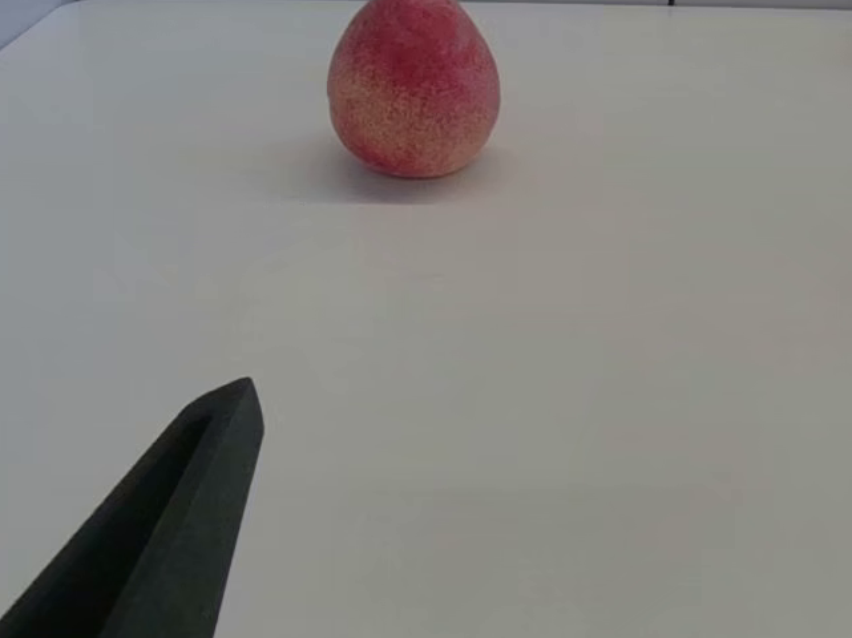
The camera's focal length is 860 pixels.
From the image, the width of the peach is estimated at 2.9 inches.
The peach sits 13.5 inches from the camera.
